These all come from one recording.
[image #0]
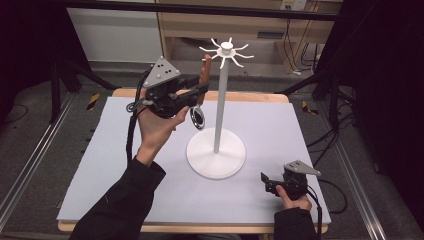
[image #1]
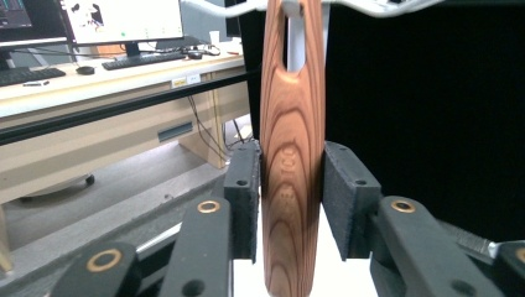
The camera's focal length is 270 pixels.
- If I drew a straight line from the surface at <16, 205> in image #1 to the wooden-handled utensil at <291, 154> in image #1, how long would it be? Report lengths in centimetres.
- 213.3 cm
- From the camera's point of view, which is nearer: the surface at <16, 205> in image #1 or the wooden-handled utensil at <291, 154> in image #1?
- the wooden-handled utensil at <291, 154> in image #1
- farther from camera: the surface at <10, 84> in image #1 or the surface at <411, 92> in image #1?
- the surface at <10, 84> in image #1
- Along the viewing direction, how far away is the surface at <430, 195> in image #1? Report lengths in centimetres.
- 100.6 cm
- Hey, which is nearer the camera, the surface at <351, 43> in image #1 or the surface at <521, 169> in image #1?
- the surface at <521, 169> in image #1
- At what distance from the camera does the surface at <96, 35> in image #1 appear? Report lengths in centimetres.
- 143.6 cm
